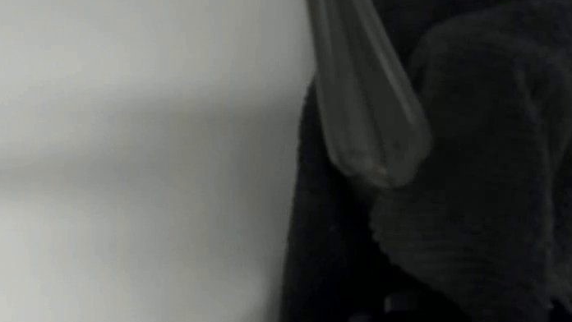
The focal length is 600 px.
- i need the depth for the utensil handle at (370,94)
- Approximately 12.8 centimeters
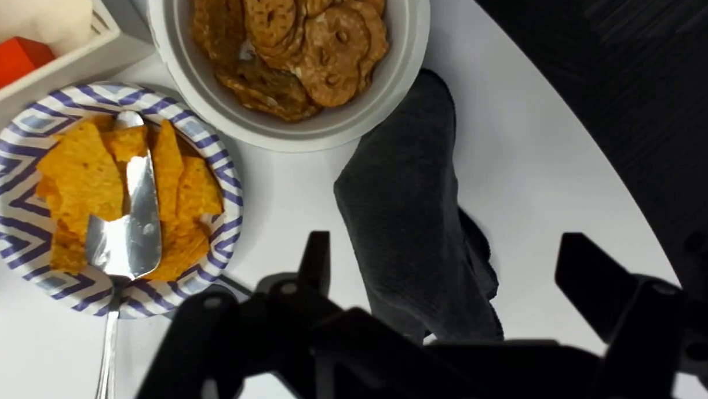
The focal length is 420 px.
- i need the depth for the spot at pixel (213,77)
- Approximately 25.7 centimeters
